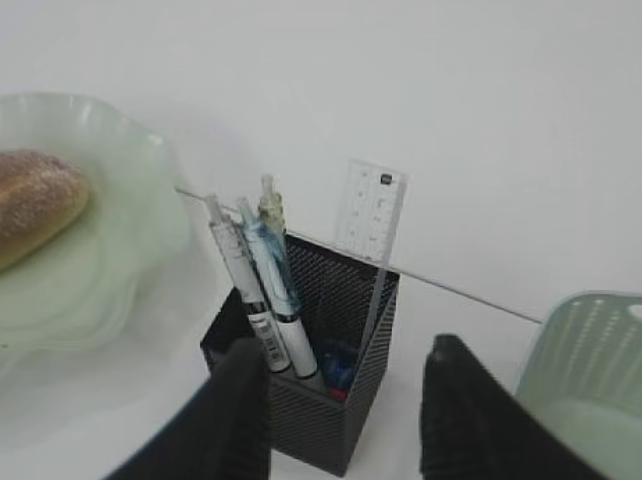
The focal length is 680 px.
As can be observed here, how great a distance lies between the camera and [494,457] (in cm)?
8.0

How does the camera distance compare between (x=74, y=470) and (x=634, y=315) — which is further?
(x=74, y=470)

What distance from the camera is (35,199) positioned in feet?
1.437

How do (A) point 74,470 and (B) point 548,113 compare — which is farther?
(B) point 548,113

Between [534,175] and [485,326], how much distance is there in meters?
0.136

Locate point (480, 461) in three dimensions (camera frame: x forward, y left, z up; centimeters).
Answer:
(8.2, -1.9, -2.6)

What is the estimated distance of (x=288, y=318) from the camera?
32.7 cm

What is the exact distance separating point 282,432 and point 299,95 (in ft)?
0.951

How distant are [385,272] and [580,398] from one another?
0.158 metres

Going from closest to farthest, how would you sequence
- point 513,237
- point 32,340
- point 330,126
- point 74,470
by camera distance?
point 74,470 < point 32,340 < point 513,237 < point 330,126

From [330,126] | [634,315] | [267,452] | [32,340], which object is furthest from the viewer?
[330,126]

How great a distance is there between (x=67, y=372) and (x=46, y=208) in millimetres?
104

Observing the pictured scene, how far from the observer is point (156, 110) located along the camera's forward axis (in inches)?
21.59

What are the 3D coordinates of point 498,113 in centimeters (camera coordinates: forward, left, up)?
(53.7, -14.2, 10.2)

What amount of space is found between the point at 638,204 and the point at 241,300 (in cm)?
31.2

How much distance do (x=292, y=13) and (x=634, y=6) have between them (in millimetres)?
311

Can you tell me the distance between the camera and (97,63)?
0.579m

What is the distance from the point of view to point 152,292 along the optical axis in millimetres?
454

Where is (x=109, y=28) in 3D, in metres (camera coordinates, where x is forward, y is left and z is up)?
(0.603, 0.185, 0.186)

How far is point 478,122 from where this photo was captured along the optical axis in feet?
1.747

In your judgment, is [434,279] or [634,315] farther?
[434,279]

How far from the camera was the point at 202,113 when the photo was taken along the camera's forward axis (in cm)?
54.5

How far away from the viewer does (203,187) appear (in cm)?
50.4
